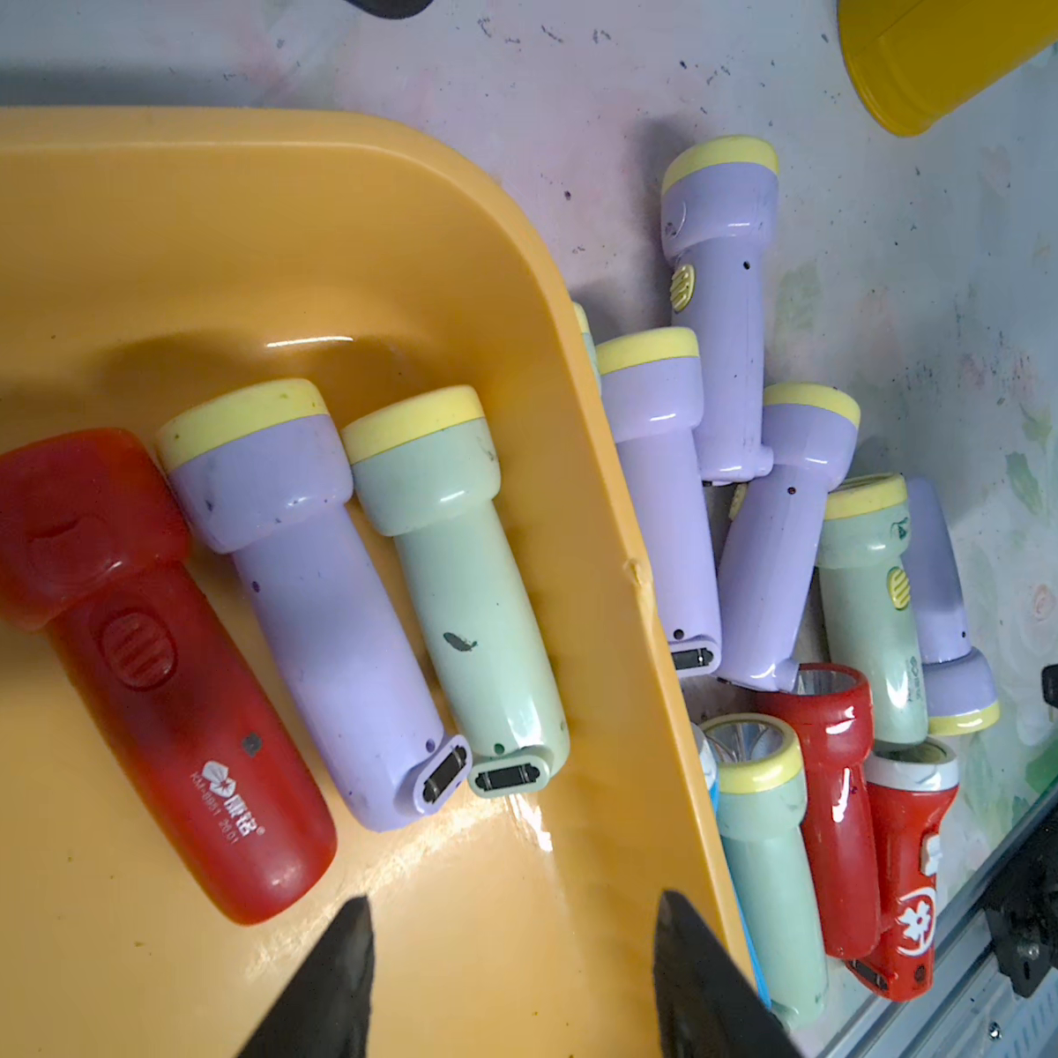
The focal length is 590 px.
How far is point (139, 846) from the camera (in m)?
0.173
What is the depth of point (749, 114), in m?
0.288
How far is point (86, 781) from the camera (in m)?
0.167
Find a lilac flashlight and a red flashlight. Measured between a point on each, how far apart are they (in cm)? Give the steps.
Lilac flashlight: pixel (253, 453), depth ≈ 14.9 cm
Red flashlight: pixel (59, 519), depth ≈ 13.3 cm
Gap across the image ≈ 4.0 cm
Depth gap = 14.9 − 13.3 = 1.6 cm
Total distance = √(gap across the image² + depth gap²) = √(4.0² + 1.6²) = 4.3 cm
